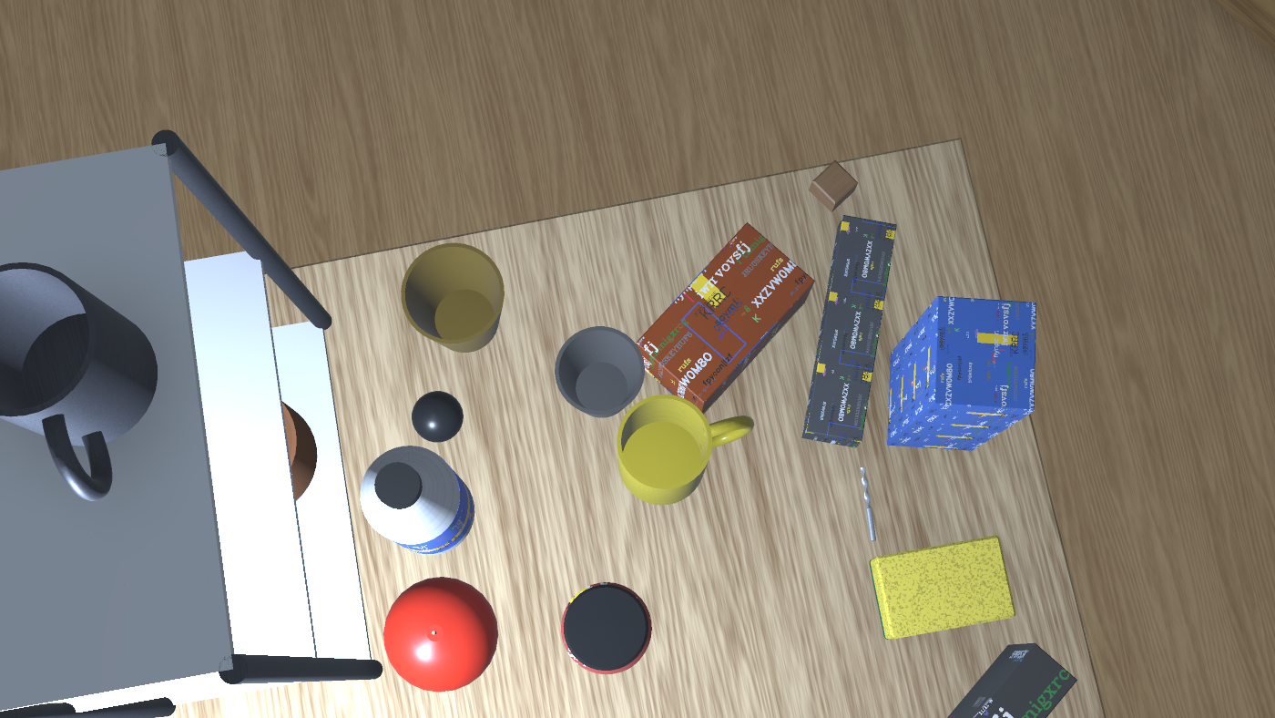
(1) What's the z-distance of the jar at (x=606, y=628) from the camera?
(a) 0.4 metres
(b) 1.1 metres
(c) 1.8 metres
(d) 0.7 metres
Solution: b
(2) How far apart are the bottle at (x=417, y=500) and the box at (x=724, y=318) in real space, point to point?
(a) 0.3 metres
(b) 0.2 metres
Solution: a
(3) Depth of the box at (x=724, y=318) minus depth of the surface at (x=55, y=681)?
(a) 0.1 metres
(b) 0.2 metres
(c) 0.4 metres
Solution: c
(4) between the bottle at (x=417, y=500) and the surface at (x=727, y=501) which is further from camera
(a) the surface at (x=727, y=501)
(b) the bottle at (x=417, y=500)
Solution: a
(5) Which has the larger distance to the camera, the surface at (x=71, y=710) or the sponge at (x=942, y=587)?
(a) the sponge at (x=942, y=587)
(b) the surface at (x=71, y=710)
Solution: a
